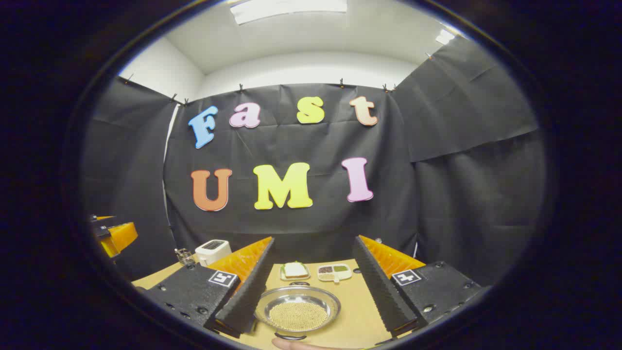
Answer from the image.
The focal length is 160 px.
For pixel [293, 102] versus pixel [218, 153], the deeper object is pixel [293, 102].
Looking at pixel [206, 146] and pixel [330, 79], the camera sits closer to pixel [206, 146].
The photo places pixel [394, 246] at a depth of 88 cm.
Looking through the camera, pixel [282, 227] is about 91 cm away.
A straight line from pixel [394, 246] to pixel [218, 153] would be 142 cm long.
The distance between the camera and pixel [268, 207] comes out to 93 cm.
